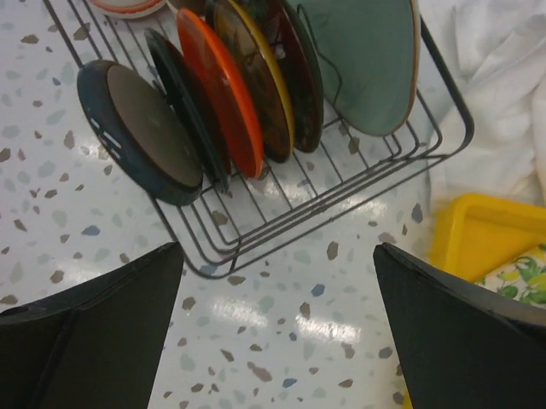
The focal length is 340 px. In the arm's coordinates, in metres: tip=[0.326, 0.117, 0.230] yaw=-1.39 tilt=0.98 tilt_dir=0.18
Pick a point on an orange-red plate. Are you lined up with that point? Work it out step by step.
Orange-red plate: at (209, 60)
Spot straight below the gripper: (277, 246)
Offset right in the picture ≈ -0.047 m
Offset up in the picture ≈ 0.131 m
Picture right, in the arm's axes = (cos(yaw), sin(yaw)) = (cos(-1.39), sin(-1.39)) = (0.180, -0.984)
Picture up, in the arm's axes = (-sin(yaw), cos(yaw)) = (0.984, 0.180)
Move = offset right * picture right + offset up * picture up = -0.047 * (0.180, -0.984) + 0.131 * (0.984, 0.180) = (0.120, 0.070) m
Goal = tip + move = (0.326, 0.117) + (0.120, 0.070) = (0.446, 0.187) m
Length of the move = sqrt(0.120^2 + 0.070^2) = 0.139 m
Lined up (within 0.02 m)? 0.139 >= 0.02, so no
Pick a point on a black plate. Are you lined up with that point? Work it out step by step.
Black plate: at (141, 132)
Spot straight below the gripper: (277, 246)
Offset right in the picture ≈ -0.106 m
Offset up in the picture ≈ 0.088 m
Picture right, in the arm's axes = (cos(yaw), sin(yaw)) = (cos(-1.39), sin(-1.39)) = (0.180, -0.984)
Picture up, in the arm's axes = (-sin(yaw), cos(yaw)) = (0.984, 0.180)
Move = offset right * picture right + offset up * picture up = -0.106 * (0.180, -0.984) + 0.088 * (0.984, 0.180) = (0.068, 0.120) m
Goal = tip + move = (0.326, 0.117) + (0.068, 0.120) = (0.394, 0.237) m
Length of the move = sqrt(0.068^2 + 0.120^2) = 0.138 m
Lined up (within 0.02 m)? 0.138 >= 0.02, so no
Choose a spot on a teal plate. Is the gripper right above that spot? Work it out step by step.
Teal plate: at (370, 37)
Spot straight below the gripper: (277, 246)
Offset right in the picture ≈ 0.067 m
Offset up in the picture ≈ 0.148 m
Picture right, in the arm's axes = (cos(yaw), sin(yaw)) = (cos(-1.39), sin(-1.39)) = (0.180, -0.984)
Picture up, in the arm's axes = (-sin(yaw), cos(yaw)) = (0.984, 0.180)
Move = offset right * picture right + offset up * picture up = 0.067 * (0.180, -0.984) + 0.148 * (0.984, 0.180) = (0.158, -0.039) m
Goal = tip + move = (0.326, 0.117) + (0.158, -0.039) = (0.484, 0.078) m
Length of the move = sqrt(0.158^2 + (-0.039)^2) = 0.163 m
Lined up (within 0.02 m)? 0.163 >= 0.02, so no
